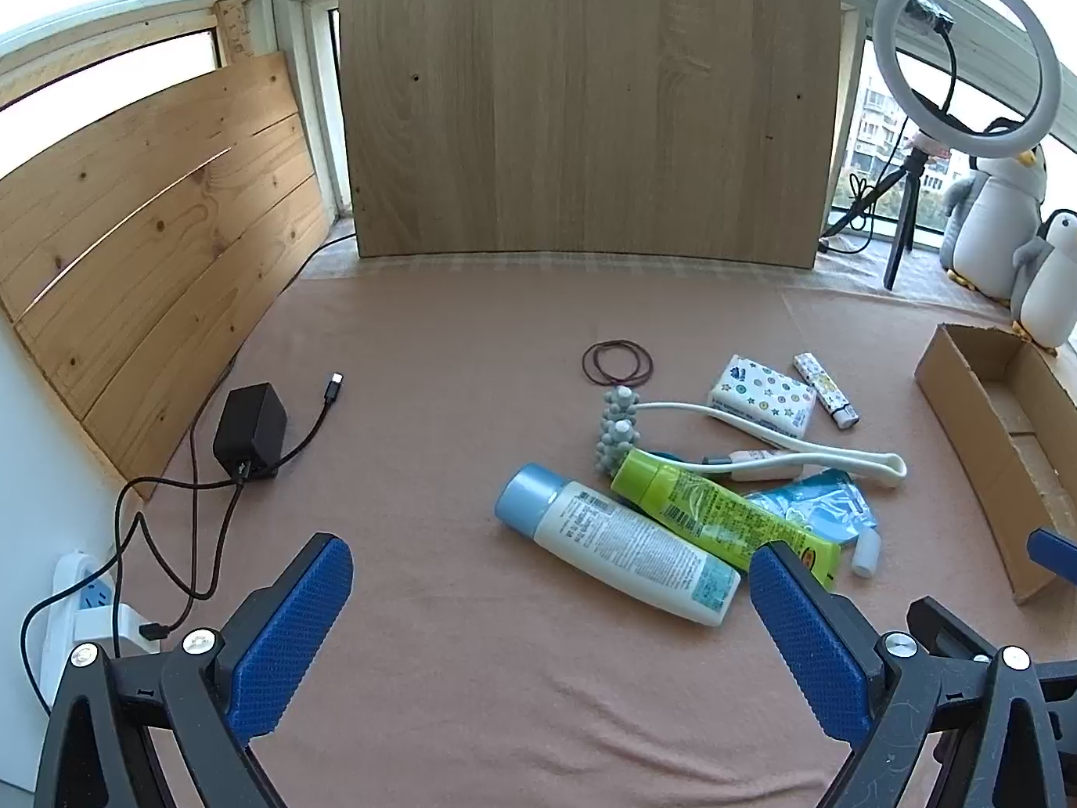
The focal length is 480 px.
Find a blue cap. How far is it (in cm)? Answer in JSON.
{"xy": [529, 499], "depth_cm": 26.9}
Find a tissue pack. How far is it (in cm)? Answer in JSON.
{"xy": [765, 391], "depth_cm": 32.8}
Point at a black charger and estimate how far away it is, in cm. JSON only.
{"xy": [249, 431], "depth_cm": 28.7}
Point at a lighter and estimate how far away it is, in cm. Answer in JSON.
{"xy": [827, 388], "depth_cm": 35.6}
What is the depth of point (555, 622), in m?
0.24
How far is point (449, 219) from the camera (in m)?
0.51
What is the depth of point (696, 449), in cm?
32.8
